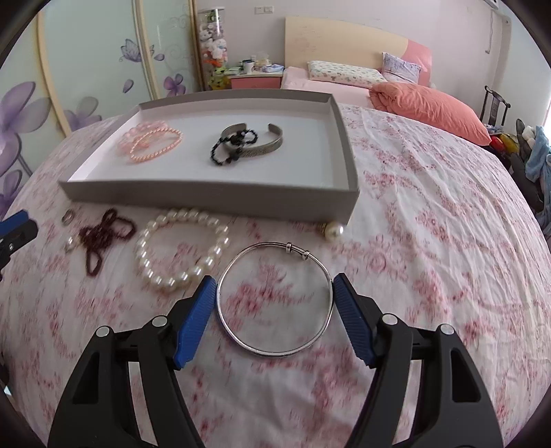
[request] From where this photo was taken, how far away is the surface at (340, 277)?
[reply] Close to 11 centimetres.
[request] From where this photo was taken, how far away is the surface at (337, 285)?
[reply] Close to 11 centimetres.
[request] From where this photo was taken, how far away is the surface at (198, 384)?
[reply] Close to 8 centimetres.
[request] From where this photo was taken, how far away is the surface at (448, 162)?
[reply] Close to 21 centimetres.
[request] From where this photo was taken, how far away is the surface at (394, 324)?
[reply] Close to 7 centimetres.
